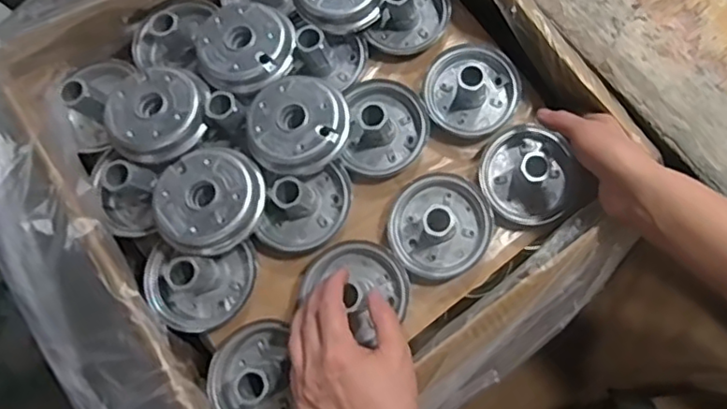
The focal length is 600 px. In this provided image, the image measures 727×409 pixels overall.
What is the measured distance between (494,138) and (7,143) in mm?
406

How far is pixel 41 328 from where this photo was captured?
0.544m

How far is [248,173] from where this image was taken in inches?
21.55

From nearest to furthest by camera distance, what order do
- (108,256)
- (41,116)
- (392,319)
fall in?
(392,319) → (108,256) → (41,116)

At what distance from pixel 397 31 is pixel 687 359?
43.2 cm

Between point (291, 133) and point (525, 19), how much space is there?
0.233 meters

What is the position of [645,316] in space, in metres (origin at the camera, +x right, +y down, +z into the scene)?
(0.293, 0.119, 0.596)

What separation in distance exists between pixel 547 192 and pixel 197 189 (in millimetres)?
311

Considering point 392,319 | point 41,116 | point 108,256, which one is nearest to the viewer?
point 392,319

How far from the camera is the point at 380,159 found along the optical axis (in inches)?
22.81

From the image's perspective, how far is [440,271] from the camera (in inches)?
21.46

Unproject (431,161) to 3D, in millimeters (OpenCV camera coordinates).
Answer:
(68, -42, 575)

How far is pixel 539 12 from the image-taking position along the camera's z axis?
1.681 ft

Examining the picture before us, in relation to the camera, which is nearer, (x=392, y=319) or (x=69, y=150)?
(x=392, y=319)

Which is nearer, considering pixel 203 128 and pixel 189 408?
pixel 189 408

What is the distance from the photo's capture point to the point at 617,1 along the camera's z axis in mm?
527

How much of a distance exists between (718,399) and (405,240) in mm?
315

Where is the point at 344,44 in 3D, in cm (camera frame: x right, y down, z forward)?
(-1.6, -16.4, 61.1)

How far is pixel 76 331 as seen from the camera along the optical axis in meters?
0.550

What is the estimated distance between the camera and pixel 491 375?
0.515m

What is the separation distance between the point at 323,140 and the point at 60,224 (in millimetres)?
213

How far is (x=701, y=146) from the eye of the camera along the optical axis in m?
0.477
